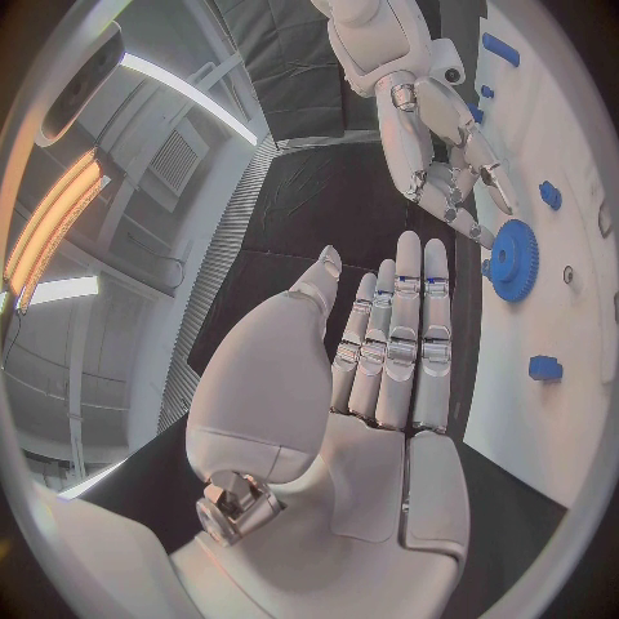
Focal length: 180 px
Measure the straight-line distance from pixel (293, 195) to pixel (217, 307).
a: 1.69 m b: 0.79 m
b
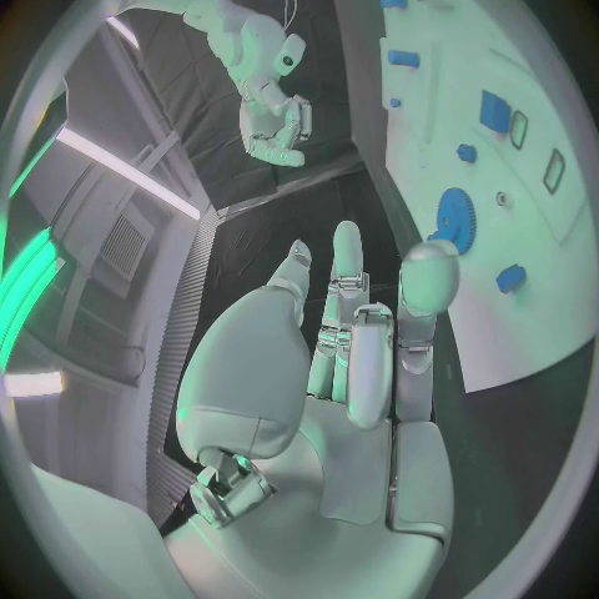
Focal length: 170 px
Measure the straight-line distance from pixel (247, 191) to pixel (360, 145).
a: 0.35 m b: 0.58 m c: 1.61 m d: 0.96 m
d
